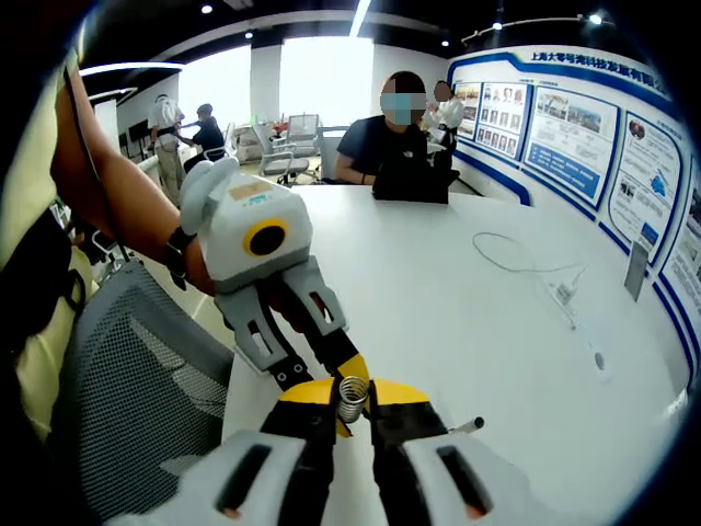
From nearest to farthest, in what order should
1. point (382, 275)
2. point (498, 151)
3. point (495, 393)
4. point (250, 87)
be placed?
1. point (495, 393)
2. point (382, 275)
3. point (498, 151)
4. point (250, 87)

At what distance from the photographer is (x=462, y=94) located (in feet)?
9.277

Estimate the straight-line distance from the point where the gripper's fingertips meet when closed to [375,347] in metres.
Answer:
0.145

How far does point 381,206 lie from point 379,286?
0.304 m

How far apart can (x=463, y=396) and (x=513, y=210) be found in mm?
755

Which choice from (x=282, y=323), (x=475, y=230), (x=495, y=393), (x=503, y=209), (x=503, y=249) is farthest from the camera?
(x=503, y=209)

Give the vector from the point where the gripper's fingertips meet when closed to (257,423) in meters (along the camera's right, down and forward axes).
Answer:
(-0.102, 0.093, 0.056)

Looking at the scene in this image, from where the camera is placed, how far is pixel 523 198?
2132 millimetres

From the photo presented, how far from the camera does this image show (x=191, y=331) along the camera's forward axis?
193mm

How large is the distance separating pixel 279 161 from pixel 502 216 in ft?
7.618

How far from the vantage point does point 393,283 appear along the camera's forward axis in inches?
14.08

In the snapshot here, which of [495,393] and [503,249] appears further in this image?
[503,249]

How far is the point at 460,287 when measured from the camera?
0.357 metres

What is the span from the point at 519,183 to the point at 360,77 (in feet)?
10.759

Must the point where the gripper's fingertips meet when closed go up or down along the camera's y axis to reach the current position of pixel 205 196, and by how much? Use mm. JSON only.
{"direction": "up", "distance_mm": 107}

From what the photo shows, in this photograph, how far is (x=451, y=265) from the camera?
402mm

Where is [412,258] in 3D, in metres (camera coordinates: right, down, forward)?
(0.106, -0.023, 0.413)

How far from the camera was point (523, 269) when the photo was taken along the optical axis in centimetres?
41.2

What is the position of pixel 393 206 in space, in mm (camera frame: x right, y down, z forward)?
(103, -169, 587)

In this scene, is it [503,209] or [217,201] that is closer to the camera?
[217,201]

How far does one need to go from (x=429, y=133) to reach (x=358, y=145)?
1.767 m

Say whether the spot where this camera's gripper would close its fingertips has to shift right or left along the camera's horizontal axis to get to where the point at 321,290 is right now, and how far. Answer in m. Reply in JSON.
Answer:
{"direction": "left", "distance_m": 0.027}

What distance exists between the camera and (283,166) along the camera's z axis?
7.119 ft

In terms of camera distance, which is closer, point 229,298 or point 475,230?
point 229,298

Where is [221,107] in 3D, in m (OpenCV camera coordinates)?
(-2.517, -3.086, 3.012)

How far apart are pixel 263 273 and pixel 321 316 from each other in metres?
0.048

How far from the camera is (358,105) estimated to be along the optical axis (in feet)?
11.476
